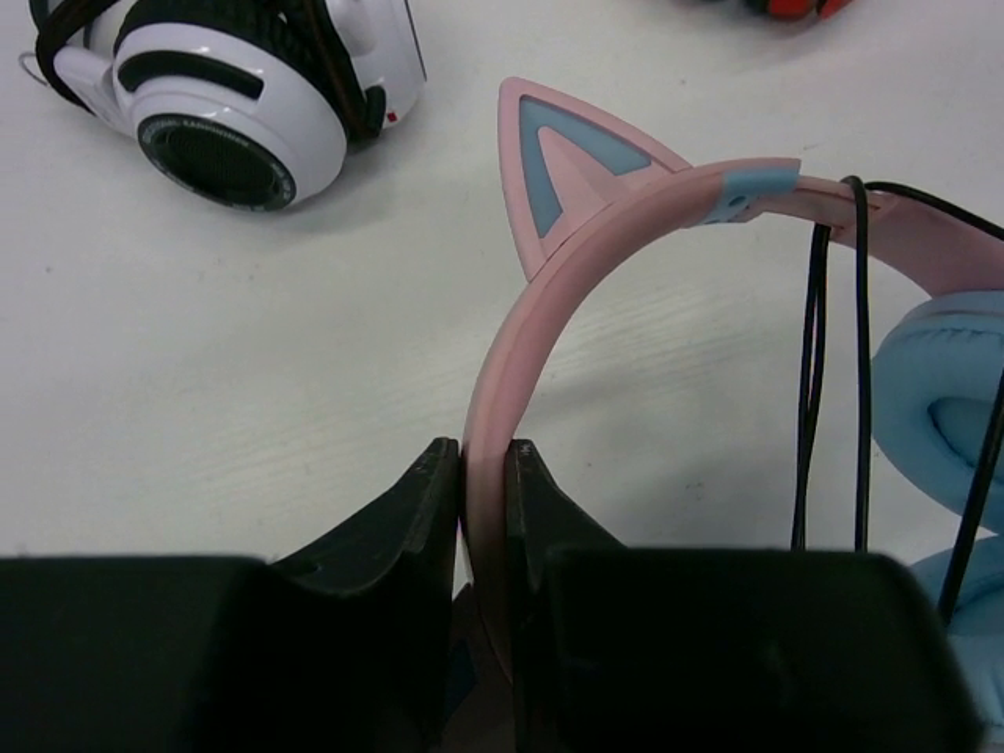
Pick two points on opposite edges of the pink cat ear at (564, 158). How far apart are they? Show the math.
True size ≈ 4.0 cm
Opposite edges: (508, 78), (599, 209)
Apparent size = √((599 - 508)² + (209 - 78)²) = 160 px
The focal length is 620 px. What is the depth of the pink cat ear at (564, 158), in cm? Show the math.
Distance = focal length · true size / apparent size = 620 · 4.0 / 160 = 15.5 cm
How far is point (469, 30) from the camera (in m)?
0.347
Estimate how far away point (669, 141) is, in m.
0.342
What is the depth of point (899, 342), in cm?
18.2
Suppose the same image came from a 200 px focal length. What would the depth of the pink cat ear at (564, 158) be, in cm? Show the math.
Distance = focal length · true size / apparent size = 200 · 4.0 / 160 = 5.0 cm
